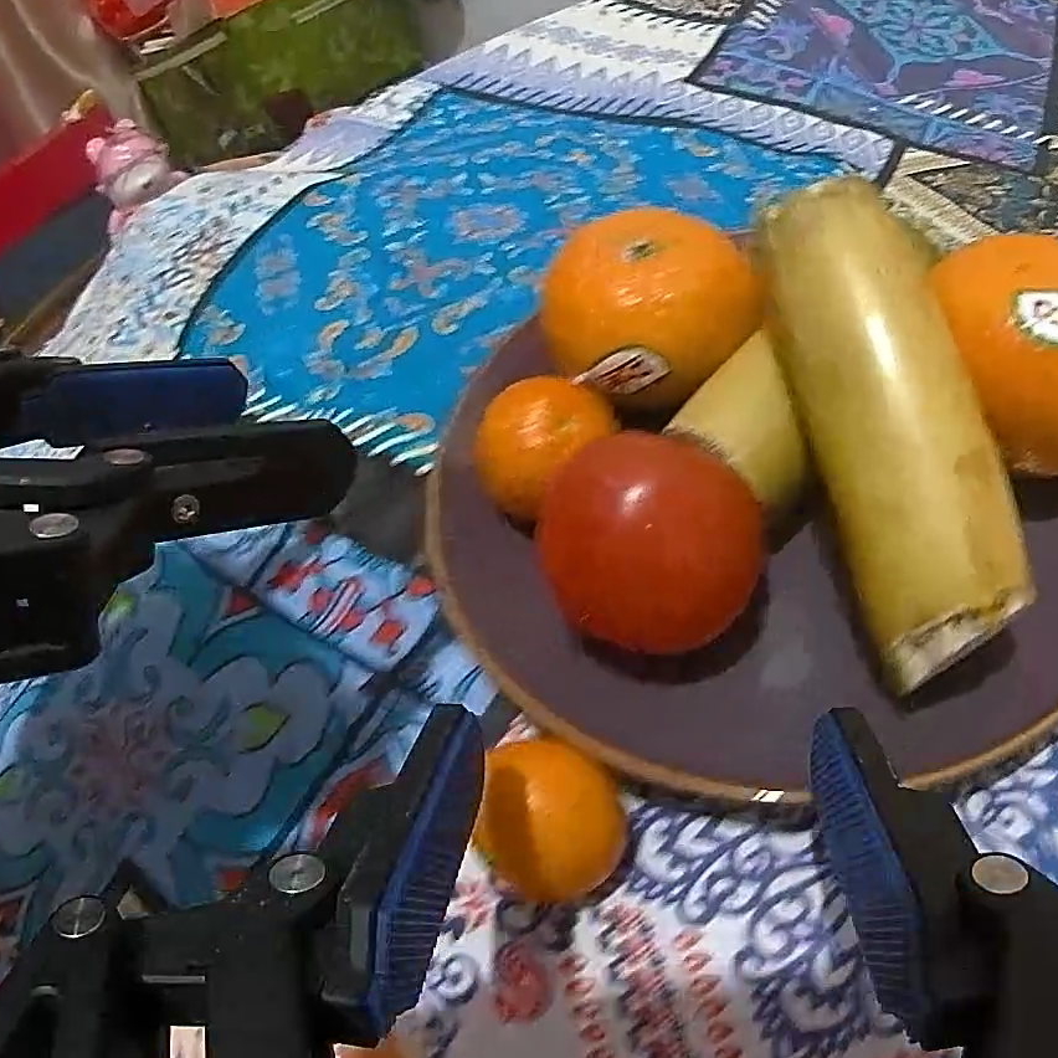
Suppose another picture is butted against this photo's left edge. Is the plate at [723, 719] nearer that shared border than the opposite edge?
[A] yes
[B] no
B

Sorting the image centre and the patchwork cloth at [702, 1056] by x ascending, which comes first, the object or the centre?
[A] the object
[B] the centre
B

